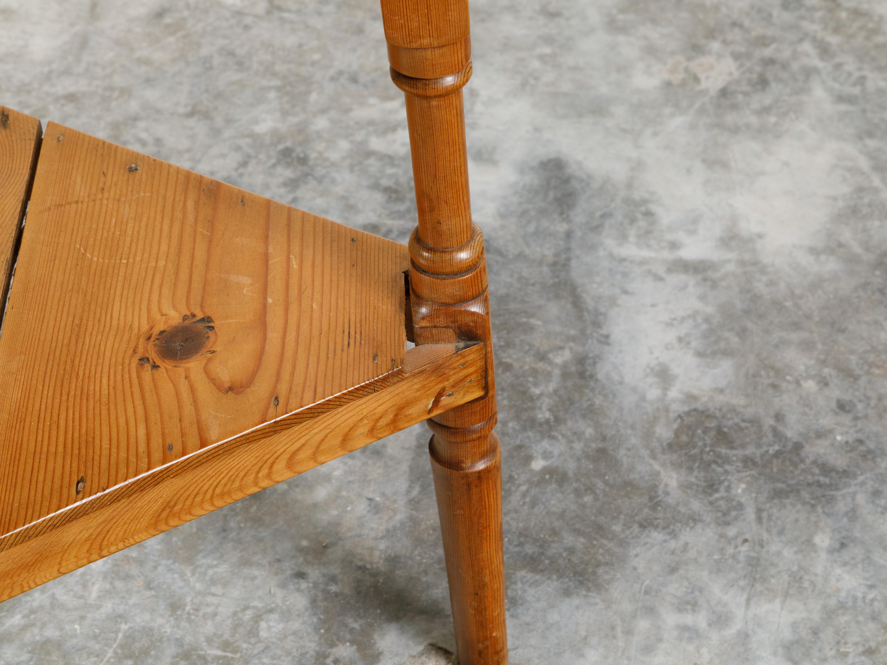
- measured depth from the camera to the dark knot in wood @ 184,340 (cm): 61.5
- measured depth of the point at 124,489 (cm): 56.2
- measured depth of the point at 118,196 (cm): 68.3
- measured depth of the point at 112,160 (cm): 70.5
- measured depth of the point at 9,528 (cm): 54.7
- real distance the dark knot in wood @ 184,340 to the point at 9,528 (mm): 117
